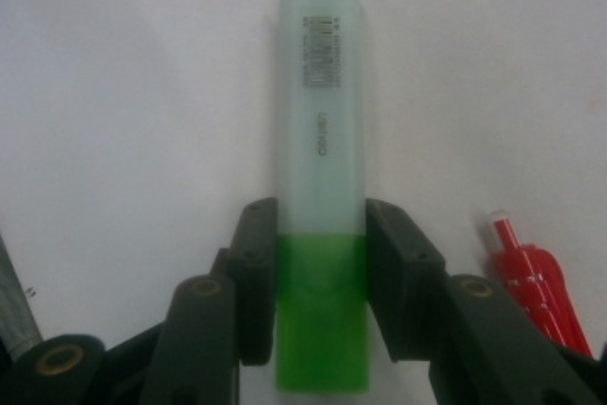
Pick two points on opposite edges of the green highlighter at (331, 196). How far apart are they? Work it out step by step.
Actual span ≈ 1.9 cm
Endpoints: (279, 196), (363, 196)
Span in pixels = 363 − 279 = 84 px
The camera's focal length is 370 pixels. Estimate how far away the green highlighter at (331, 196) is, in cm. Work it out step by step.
Distance = focal length × actual span ÷ span in pixels = 370 × 1.9 ÷ 84 = 8.4 cm
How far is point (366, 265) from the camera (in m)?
0.08
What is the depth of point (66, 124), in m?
0.12
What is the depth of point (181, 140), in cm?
11.7
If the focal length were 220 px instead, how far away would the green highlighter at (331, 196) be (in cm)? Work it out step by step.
Distance = focal length × actual span ÷ span in pixels = 220 × 1.9 ÷ 84 = 5.0 cm
